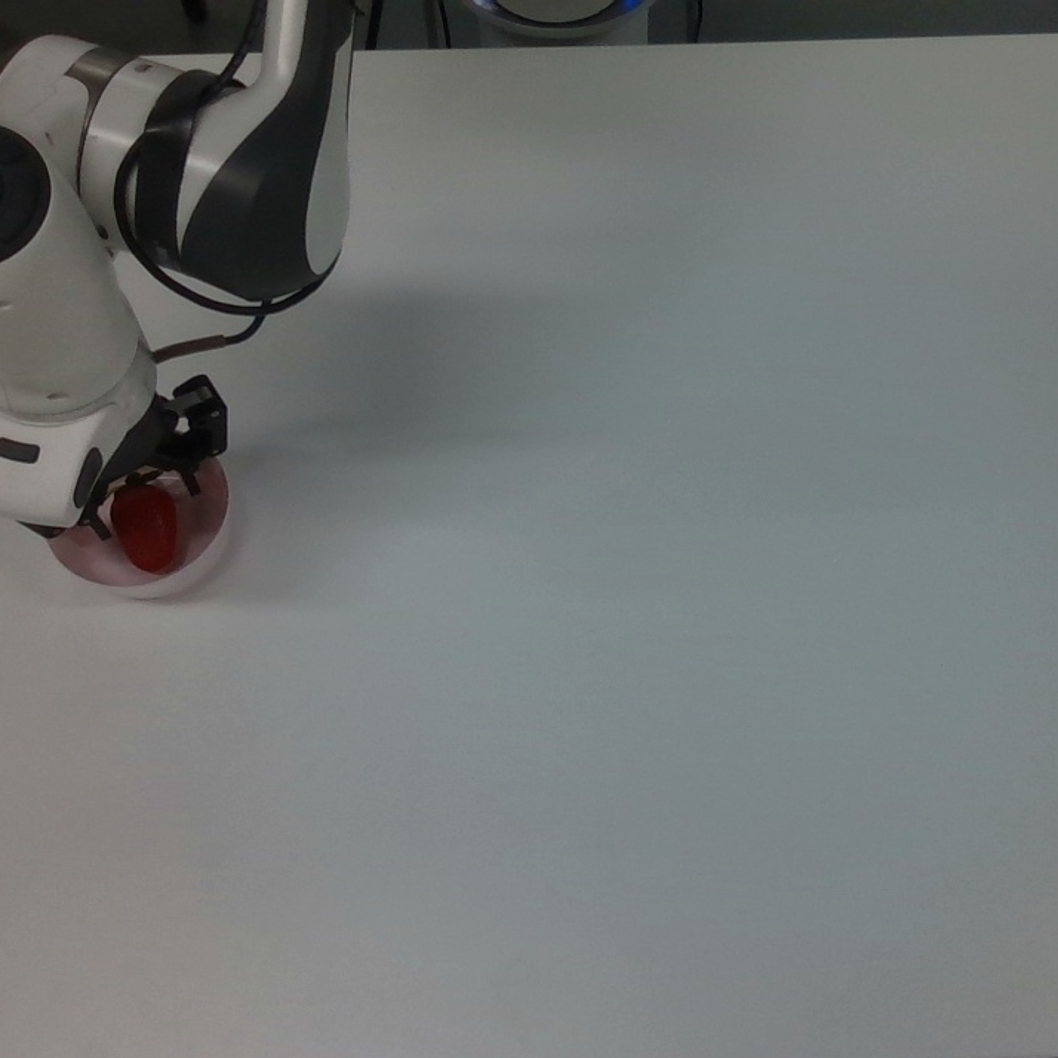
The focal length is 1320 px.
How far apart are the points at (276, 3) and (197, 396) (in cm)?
27.0
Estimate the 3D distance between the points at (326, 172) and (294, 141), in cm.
2.3
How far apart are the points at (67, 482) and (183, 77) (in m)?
0.212
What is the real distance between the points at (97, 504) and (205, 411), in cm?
8.9
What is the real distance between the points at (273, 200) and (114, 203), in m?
0.078
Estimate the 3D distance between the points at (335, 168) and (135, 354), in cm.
14.7
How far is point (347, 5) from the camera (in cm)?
65.3
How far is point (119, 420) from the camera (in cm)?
69.8
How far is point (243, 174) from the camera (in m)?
0.626
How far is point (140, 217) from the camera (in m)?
0.637
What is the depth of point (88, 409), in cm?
67.8
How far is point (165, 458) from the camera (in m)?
0.824
